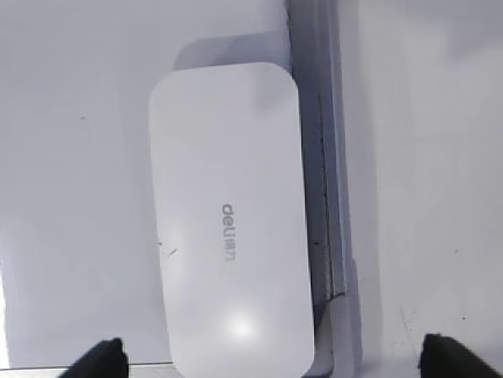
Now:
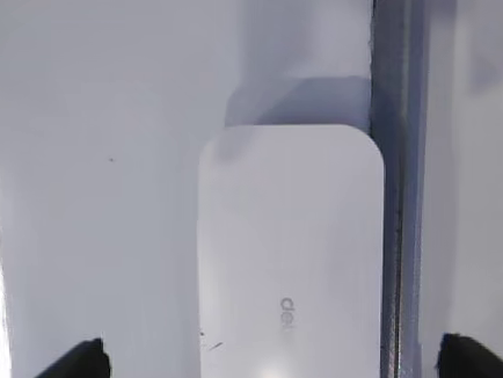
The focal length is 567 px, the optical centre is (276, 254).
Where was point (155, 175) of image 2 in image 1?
[118, 127]
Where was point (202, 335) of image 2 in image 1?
[160, 245]
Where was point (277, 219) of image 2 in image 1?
[215, 142]
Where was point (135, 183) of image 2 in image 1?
[101, 135]
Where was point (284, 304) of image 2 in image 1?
[225, 209]
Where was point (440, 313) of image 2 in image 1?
[368, 230]
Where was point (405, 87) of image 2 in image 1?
[316, 36]
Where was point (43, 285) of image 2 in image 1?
[28, 230]
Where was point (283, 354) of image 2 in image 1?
[228, 255]
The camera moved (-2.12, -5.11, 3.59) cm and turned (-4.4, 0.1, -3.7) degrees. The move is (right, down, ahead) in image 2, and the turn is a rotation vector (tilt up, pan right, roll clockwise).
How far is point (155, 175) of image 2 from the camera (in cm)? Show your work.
Same point in image 1: (118, 127)
Lens distortion: small
Without the rotation = (118, 127) rotated by (4.4, -0.1, 3.7) degrees = (124, 70)
Parallax in y = 70 - 175 = -105 px
Pixels from centre = 70 - 254 = -184 px
Depth = (focal length * move down - pixels from centre * move ahead) / parallax = (567 * (-5.11) - (-184) * 3.59) / (-105) = (-2897.37 - (-660.56)) / (-105) = -2236.81 / (-105) = 21.3 cm
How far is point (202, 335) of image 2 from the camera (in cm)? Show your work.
Same point in image 1: (160, 245)
Lens distortion: small
Without the rotation = (160, 245) rotated by (4.4, -0.1, 3.7) degrees = (161, 194)
Parallax in y = 194 - 335 = -141 px
Pixels from centre = 194 - 254 = -60 px
Depth = (focal length * move down - pixels from centre * move ahead) / parallax = (567 * (-5.11) - (-60) * 3.59) / (-141) = (-2897.37 - (-215.4)) / (-141) = -2681.97 / (-141) = 19.0 cm
